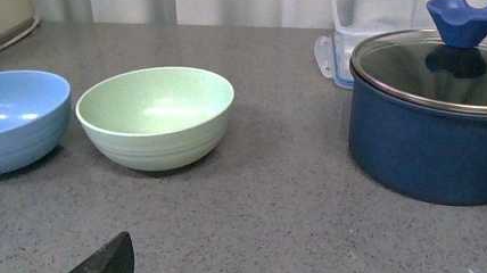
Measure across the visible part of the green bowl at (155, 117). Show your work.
Physical size ≈ 12.1 cm
Opposite edges: (79, 118), (228, 118)
Size in pixels = 228 - 79 = 149 px
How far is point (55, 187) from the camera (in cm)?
37.6
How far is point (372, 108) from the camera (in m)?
0.354
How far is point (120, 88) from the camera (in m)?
0.431
